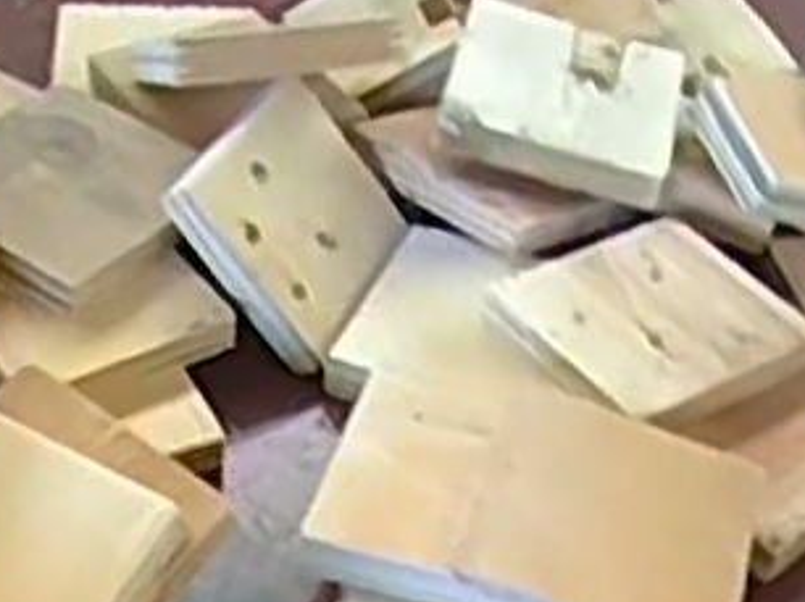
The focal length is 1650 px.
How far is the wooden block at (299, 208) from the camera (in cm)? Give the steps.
Opposite edges: (224, 132), (359, 303)
Actual size ≈ 8.2 cm
Size in pixels = √((359 - 224)² + (303 - 132)²) = 218 px
Depth = focal length × actual size / size in pixels = 1650 × 8.2 / 218 = 62.1 cm
